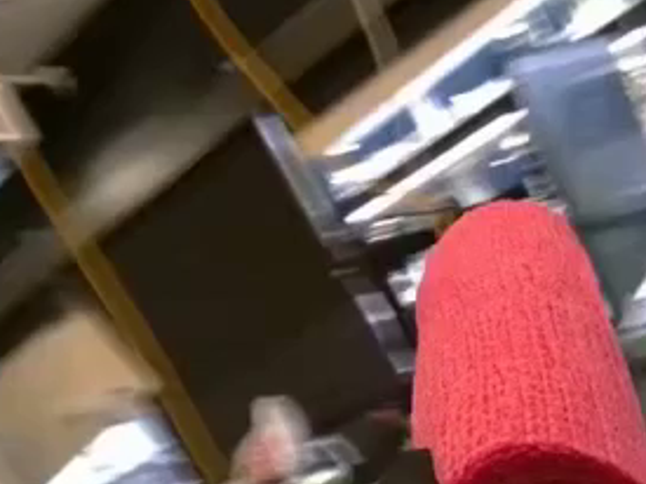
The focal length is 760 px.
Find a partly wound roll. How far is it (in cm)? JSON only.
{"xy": [527, 405], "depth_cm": 9.2}
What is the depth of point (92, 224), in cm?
387.1
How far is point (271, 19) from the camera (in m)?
3.316
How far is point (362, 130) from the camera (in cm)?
339.4
